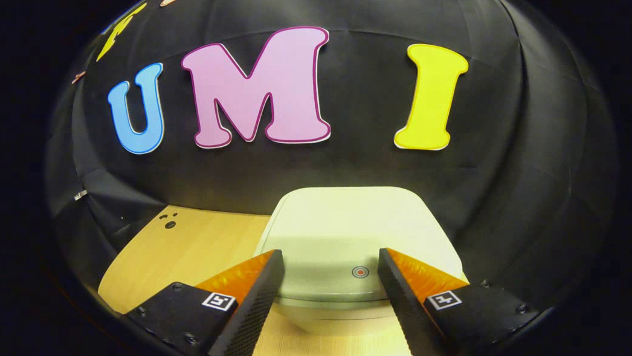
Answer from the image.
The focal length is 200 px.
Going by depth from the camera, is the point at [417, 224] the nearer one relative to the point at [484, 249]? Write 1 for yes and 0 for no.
1
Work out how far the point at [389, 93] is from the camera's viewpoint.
0.348m
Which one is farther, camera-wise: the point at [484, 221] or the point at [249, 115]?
The point at [484, 221]
